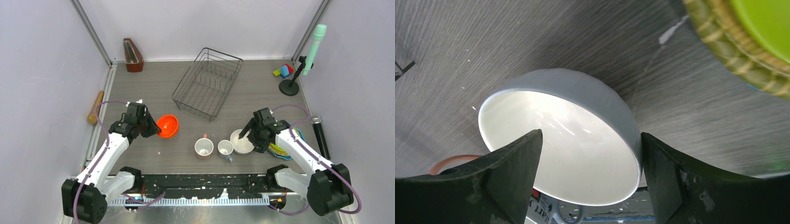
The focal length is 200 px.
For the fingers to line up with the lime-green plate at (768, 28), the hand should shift 7.5 cm right.
